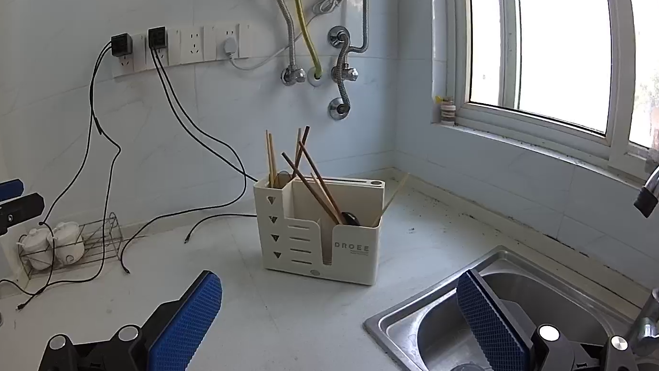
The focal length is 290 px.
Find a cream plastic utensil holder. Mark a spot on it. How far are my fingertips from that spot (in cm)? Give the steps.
Where the fingertips would meet: pixel (340, 273), depth ≈ 12.9 cm
Cream plastic utensil holder: pixel (301, 242), depth ≈ 48.8 cm
Forward = object depth − fingertip depth = 48.8 − 12.9 = 35.9 cm
Right of the fingertips ≈ -6.2 cm
Down from the fingertips ≈ 4.9 cm
Distance = √(forward² + right² + down²) = √(35.9² + (-6.2)² + 4.9²) = 36.8 cm
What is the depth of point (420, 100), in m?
0.82
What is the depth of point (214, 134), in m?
0.67
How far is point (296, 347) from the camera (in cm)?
36.8
